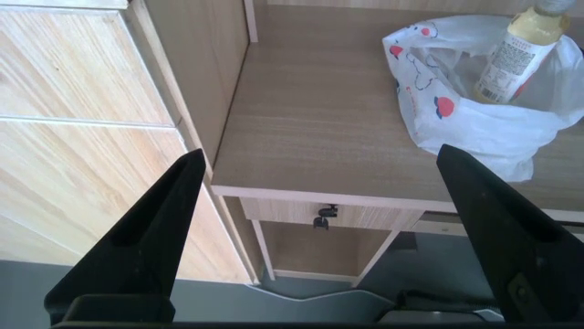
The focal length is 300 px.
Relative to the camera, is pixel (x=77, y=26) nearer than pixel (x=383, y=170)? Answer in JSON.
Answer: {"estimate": true}
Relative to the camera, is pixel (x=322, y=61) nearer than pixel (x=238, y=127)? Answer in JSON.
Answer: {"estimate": false}
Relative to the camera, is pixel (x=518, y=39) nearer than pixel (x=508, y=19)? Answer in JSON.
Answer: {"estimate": true}
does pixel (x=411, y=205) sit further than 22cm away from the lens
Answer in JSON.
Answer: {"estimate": true}
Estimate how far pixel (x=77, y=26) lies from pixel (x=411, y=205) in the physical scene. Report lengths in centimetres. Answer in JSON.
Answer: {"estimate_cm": 39.5}
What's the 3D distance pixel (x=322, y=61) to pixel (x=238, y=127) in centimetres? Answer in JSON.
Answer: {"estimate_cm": 21.0}
